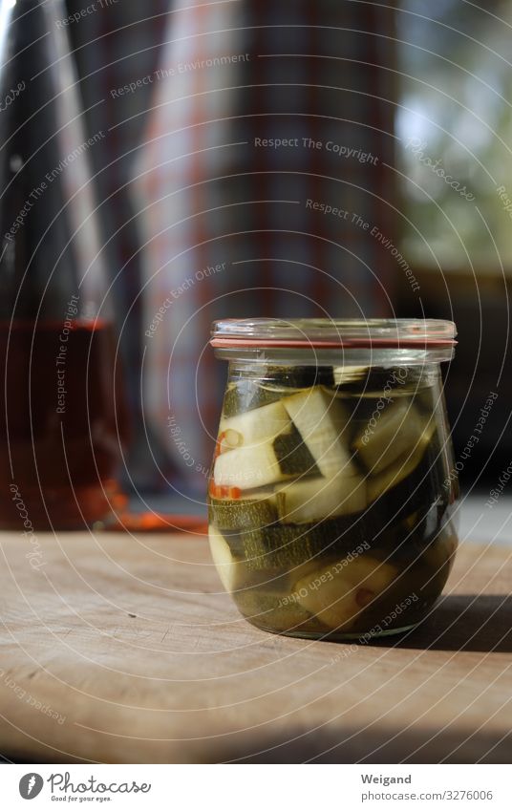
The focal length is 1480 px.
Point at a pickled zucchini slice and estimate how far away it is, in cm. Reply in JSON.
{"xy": [265, 461], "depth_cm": 40.8}
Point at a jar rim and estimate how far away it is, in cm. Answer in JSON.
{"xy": [332, 333], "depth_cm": 41.0}
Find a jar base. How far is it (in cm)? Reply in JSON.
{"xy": [337, 634], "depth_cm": 41.6}
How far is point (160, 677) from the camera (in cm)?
39.4
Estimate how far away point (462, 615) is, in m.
0.441
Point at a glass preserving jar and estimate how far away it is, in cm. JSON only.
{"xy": [334, 474], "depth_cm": 40.0}
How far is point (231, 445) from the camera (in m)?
0.422
